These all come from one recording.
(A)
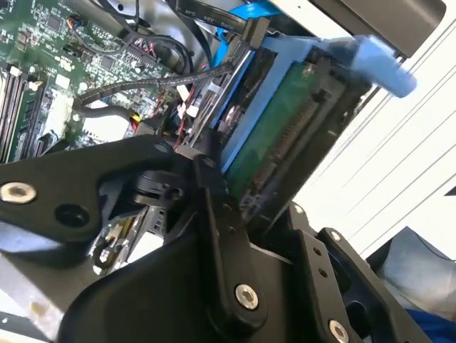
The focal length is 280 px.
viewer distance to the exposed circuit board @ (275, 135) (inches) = 4.2
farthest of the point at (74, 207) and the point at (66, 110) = point at (66, 110)
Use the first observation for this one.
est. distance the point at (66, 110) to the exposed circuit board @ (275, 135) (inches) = 12.1
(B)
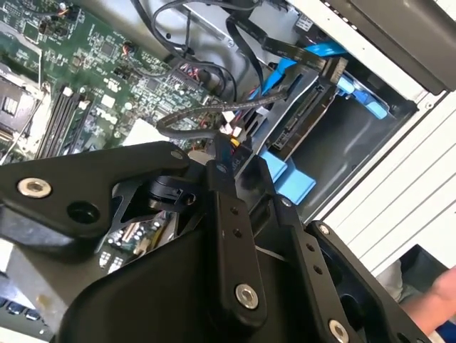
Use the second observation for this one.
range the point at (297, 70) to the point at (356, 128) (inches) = 3.0
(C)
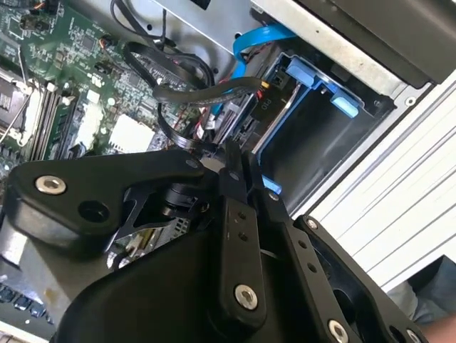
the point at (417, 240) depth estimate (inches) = 15.0
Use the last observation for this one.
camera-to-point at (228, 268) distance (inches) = 2.8
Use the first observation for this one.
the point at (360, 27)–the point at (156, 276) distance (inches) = 6.0
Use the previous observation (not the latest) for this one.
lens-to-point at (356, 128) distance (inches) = 9.6
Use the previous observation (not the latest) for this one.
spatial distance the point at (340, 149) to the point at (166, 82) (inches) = 8.0
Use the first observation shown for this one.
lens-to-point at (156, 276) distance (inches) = 2.7
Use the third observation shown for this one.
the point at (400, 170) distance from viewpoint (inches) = 13.2
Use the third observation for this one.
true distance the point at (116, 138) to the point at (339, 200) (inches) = 11.5
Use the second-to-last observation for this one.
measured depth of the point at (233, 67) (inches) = 12.8
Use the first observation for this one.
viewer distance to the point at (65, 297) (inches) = 2.4
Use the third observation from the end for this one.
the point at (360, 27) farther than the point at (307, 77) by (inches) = 1.7
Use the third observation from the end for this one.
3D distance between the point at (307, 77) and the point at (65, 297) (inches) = 3.8
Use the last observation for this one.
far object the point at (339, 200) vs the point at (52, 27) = point at (339, 200)
